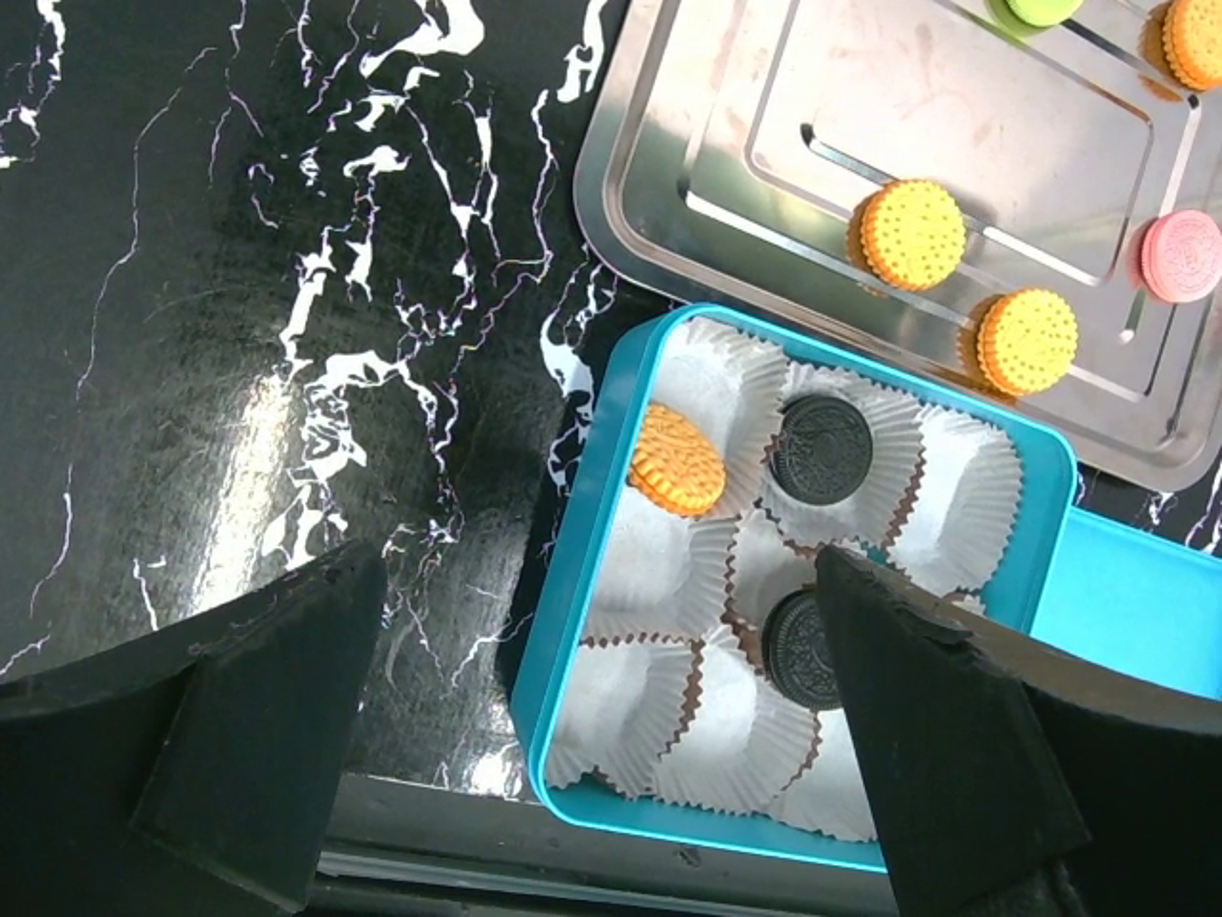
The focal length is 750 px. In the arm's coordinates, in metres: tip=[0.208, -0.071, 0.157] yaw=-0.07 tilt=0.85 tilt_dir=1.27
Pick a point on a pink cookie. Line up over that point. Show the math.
Pink cookie: pixel (1180, 249)
Going straight down, the gripper lands at: (510, 497)
Offset right in the image: about 0.327 m
Offset up in the image: about 0.122 m
Image right, in the arm's axes = (cos(yaw), sin(yaw)) = (cos(-0.07), sin(-0.07)) = (0.998, -0.070)
Image up, in the arm's axes = (-sin(yaw), cos(yaw)) = (0.070, 0.998)
Move = offset right * image right + offset up * image up = 0.327 * (0.998, -0.070) + 0.122 * (0.070, 0.998) = (0.335, 0.099) m
Target = tip + move = (0.208, -0.071) + (0.335, 0.099) = (0.543, 0.028) m
Length of the move = sqrt(0.335^2 + 0.099^2) = 0.349 m
Lined up before the move (within 0.02 m)? 0.349 >= 0.02, so no
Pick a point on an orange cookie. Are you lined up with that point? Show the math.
Orange cookie: pixel (676, 469)
Going straight down, the gripper lands at: (510, 497)
Offset right in the image: about 0.057 m
Offset up in the image: about 0.014 m
Image right, in the arm's axes = (cos(yaw), sin(yaw)) = (cos(-0.07), sin(-0.07)) = (0.998, -0.070)
Image up, in the arm's axes = (-sin(yaw), cos(yaw)) = (0.070, 0.998)
Move = offset right * image right + offset up * image up = 0.057 * (0.998, -0.070) + 0.014 * (0.070, 0.998) = (0.058, 0.010) m
Target = tip + move = (0.208, -0.071) + (0.058, 0.010) = (0.266, -0.061) m
Length of the move = sqrt(0.058^2 + 0.010^2) = 0.059 m
Lined up (within 0.02 m)? 0.059 >= 0.02, so no
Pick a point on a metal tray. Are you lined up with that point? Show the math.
Metal tray: pixel (749, 123)
Going straight down, the gripper lands at: (510, 497)
Offset right in the image: about 0.097 m
Offset up in the image: about 0.157 m
Image right, in the arm's axes = (cos(yaw), sin(yaw)) = (cos(-0.07), sin(-0.07)) = (0.998, -0.070)
Image up, in the arm's axes = (-sin(yaw), cos(yaw)) = (0.070, 0.998)
Move = offset right * image right + offset up * image up = 0.097 * (0.998, -0.070) + 0.157 * (0.070, 0.998) = (0.108, 0.150) m
Target = tip + move = (0.208, -0.071) + (0.108, 0.150) = (0.316, 0.079) m
Length of the move = sqrt(0.108^2 + 0.150^2) = 0.185 m
Lined up (within 0.02 m)? 0.185 >= 0.02, so no
